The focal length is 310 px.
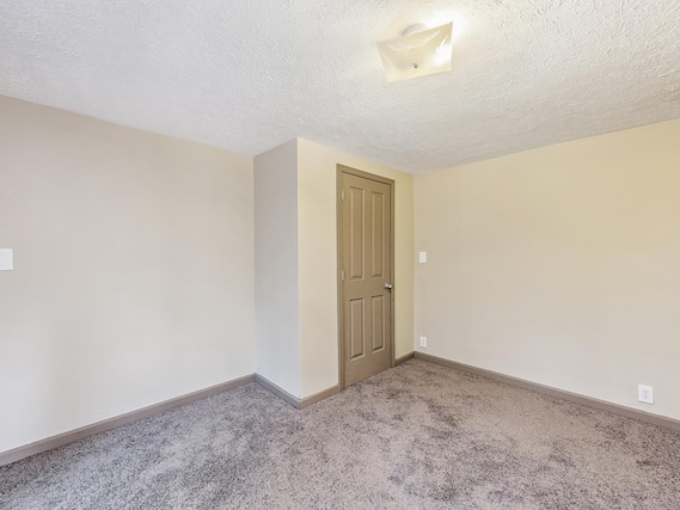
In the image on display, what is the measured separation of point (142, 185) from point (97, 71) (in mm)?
936

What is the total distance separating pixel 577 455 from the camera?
1964mm

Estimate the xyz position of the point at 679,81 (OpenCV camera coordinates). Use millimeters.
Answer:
(1874, -960, 1774)

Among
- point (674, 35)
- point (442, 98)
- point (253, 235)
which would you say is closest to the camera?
point (674, 35)

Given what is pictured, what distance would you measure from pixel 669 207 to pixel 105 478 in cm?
407

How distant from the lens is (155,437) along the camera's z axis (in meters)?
2.06

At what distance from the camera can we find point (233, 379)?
2.87 meters

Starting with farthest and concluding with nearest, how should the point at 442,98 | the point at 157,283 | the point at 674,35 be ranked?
the point at 157,283 → the point at 442,98 → the point at 674,35

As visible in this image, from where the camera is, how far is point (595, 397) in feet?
8.45

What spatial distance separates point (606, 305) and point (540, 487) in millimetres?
1589

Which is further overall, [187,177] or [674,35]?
[187,177]

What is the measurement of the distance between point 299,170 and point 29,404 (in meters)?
2.41

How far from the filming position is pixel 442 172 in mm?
3489

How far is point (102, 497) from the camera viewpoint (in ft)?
5.05

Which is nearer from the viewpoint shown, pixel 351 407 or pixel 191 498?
pixel 191 498

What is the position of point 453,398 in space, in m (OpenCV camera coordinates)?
(0.99, 1.25, 2.72)

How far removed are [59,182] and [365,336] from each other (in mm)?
2755

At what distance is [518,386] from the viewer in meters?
2.96

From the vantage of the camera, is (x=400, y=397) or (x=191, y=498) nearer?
(x=191, y=498)

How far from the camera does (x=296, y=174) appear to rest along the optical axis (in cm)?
252

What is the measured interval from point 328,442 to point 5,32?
2.72 meters

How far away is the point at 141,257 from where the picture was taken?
2319 millimetres

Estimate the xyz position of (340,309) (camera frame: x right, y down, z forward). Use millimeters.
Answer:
(-7, 511, 2842)
